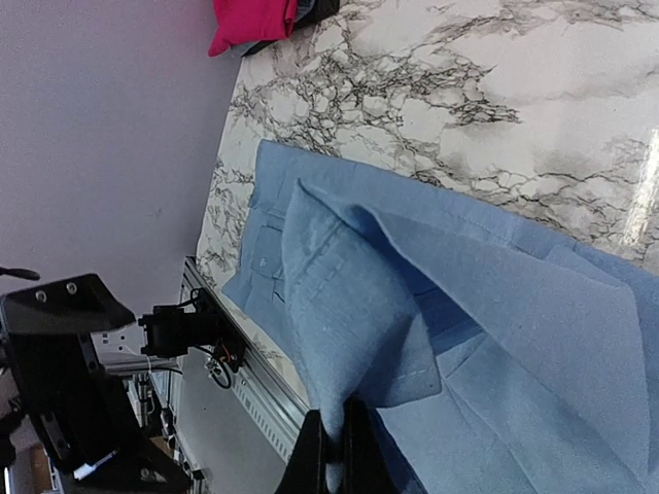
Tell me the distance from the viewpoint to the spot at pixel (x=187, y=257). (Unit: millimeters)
773 millimeters
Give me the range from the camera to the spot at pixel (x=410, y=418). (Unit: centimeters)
29.7 centimeters
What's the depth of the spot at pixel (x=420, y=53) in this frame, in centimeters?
31.3 centimeters
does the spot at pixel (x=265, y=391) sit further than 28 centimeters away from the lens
yes
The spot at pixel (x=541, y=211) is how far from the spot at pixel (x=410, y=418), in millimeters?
214 millimeters
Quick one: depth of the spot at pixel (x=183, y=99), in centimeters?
63.0 centimeters
